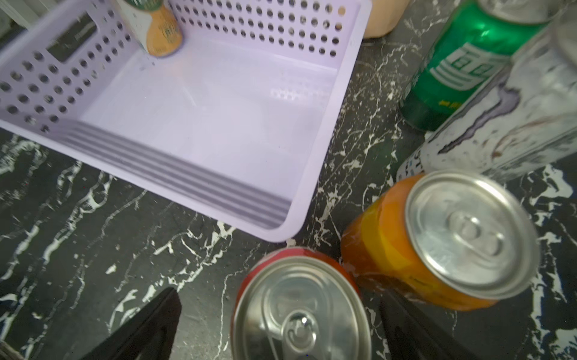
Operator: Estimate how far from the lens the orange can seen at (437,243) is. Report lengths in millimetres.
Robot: The orange can seen at (437,243) sits about 91 mm away.
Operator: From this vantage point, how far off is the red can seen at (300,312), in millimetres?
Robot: It's about 84 mm away.
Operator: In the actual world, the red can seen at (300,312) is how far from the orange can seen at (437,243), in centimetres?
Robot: My estimate is 6.8 cm.
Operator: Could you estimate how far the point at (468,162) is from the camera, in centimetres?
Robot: The depth is 13.6 cm.
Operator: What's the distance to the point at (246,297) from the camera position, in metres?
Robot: Roughly 0.088 m.
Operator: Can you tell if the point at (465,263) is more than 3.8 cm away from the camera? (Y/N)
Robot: Y
